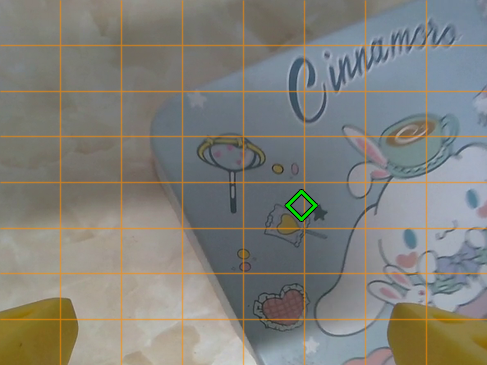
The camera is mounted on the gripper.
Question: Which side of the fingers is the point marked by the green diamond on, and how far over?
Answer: About 2.4 cm right, I think.

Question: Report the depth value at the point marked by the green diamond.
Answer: I'd estimate 11.1 cm.

